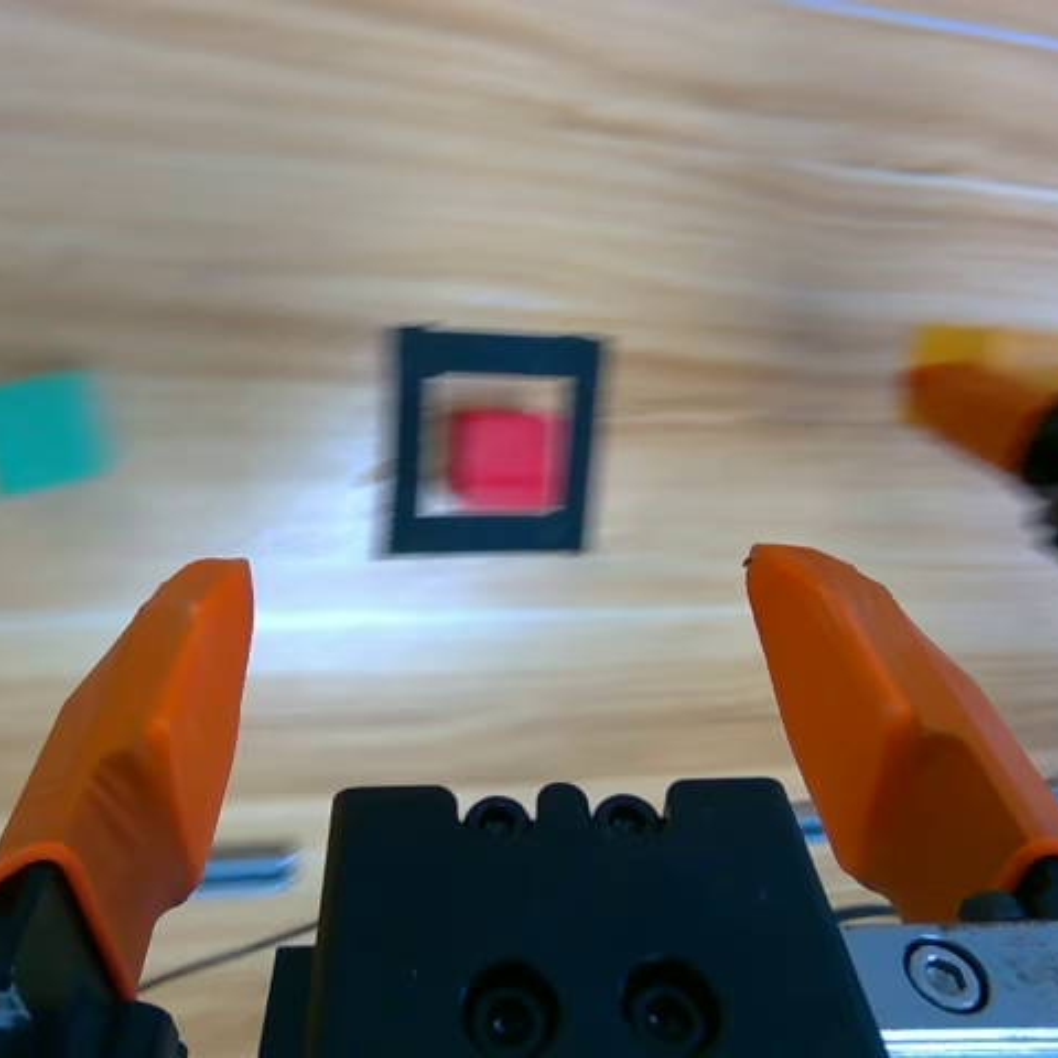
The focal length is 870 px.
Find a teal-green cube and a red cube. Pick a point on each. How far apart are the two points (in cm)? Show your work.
Teal-green cube: at (38, 430), depth ≈ 31.4 cm
Red cube: at (503, 452), depth ≈ 35.9 cm
Gap across the image ≈ 17.2 cm
Depth gap = 35.9 - 31.4 = 4.5 cm
Straight-line distance = √(gap across the image² + depth gap²) = √(17.2² + 4.5²) = 17.8 cm
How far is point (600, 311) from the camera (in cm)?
39.2
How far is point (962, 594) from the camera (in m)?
0.472
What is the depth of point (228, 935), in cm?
41.8
